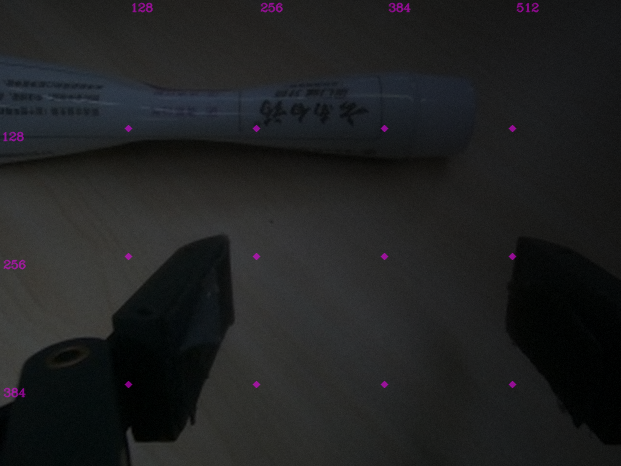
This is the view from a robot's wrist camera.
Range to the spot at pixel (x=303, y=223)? It's about 14.5 cm away.
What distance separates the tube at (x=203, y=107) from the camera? That's 13.0 cm.
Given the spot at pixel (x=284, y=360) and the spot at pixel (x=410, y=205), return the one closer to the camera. The spot at pixel (x=284, y=360), I think.
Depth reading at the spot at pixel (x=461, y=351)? It's roughly 12.4 cm from the lens.
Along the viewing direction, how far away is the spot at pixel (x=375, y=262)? It's about 13.8 cm away.
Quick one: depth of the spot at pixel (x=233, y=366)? 12.3 cm, roughly.
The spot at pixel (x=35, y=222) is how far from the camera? Approximately 14.5 cm.
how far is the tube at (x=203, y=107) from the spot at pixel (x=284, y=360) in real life Around 7.9 cm, point to point.
